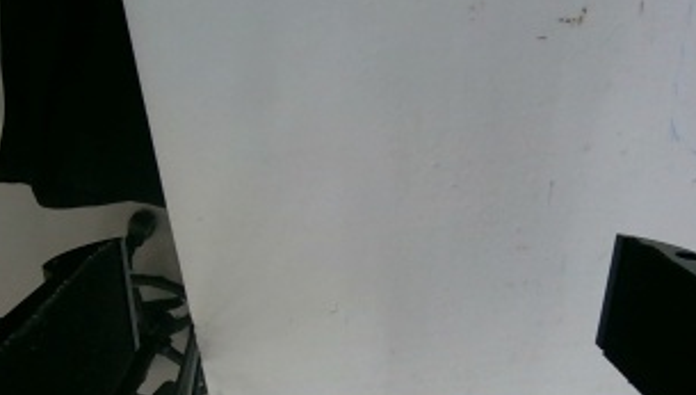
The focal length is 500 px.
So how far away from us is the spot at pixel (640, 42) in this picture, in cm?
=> About 28 cm from the camera.
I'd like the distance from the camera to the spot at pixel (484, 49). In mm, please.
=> Estimated at 279 mm.
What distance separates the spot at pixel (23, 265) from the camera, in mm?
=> Estimated at 1129 mm.
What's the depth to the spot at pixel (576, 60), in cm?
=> Roughly 28 cm.
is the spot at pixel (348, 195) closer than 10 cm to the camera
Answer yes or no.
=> no
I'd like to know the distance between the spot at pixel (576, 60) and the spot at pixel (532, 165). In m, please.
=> They're about 0.06 m apart.
